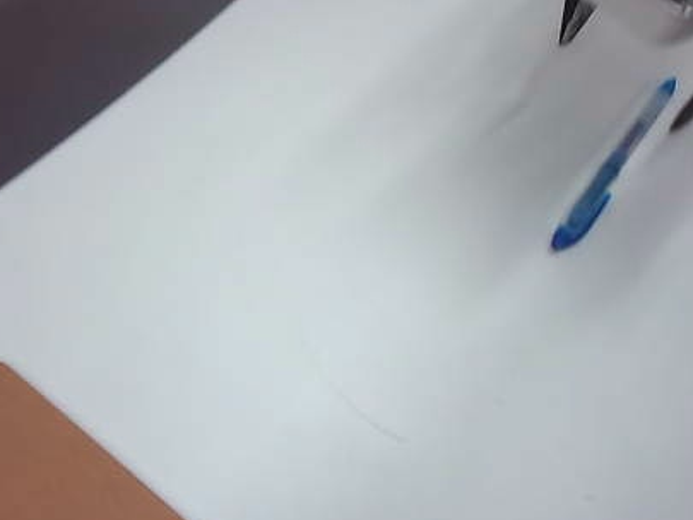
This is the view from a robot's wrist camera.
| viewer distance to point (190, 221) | 41.2 centimeters |
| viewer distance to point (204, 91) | 45.1 centimeters |
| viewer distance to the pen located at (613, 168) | 44.5 centimeters |
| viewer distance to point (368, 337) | 39.0 centimeters |
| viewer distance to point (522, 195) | 43.7 centimeters |
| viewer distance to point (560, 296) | 40.9 centimeters |
